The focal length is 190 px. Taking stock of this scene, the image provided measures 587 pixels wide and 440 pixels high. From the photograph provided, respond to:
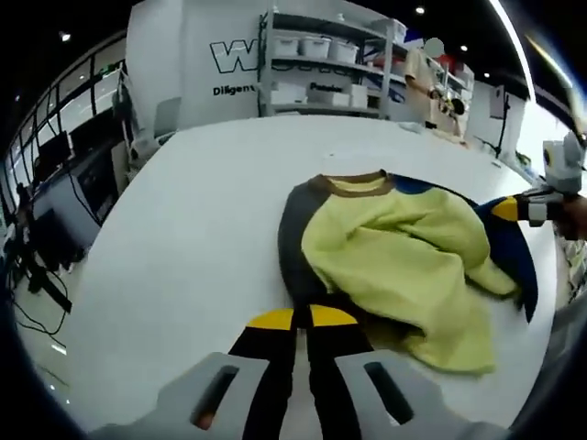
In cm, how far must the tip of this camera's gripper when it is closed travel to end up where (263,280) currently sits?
5.5

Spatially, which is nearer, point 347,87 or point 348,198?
point 348,198

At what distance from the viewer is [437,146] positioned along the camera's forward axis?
68.8 cm

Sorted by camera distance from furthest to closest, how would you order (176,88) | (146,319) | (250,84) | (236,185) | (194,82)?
1. (250,84)
2. (194,82)
3. (176,88)
4. (236,185)
5. (146,319)

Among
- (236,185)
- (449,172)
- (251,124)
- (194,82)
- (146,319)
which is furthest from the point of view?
(194,82)

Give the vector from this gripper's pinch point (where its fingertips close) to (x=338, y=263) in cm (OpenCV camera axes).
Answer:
(3.5, -1.6, 2.4)

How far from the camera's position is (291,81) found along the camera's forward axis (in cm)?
205.6

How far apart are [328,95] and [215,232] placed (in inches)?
94.87

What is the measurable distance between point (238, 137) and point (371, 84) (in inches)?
113.76

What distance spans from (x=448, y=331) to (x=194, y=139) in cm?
76.1

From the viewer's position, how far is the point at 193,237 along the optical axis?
0.687 ft

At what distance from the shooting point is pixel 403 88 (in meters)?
2.397

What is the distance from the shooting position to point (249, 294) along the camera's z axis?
0.158 m

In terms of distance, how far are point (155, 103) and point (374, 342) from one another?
241.4 cm

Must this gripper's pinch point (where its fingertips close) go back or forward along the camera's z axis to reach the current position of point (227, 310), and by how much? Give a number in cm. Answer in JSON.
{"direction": "forward", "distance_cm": 2.0}

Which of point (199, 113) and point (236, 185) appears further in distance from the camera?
point (199, 113)

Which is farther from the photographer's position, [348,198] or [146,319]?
[348,198]

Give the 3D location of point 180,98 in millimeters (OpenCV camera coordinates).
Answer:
(-1082, -1118, 1286)

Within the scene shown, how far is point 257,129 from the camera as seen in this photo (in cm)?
62.1

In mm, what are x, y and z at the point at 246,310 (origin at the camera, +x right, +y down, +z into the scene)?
(-43, 75, 146)

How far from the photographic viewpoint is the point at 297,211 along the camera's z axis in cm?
21.8

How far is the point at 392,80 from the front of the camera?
88.64 inches

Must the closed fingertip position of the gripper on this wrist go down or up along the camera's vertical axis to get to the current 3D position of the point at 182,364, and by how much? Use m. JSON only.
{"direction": "down", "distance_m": 0.062}

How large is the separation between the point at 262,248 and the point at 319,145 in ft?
1.223

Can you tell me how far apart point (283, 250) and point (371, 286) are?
0.086m

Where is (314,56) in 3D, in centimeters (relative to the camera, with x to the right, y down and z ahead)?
(16.7, -168.0, 146.8)

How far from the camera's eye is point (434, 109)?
3.660 feet
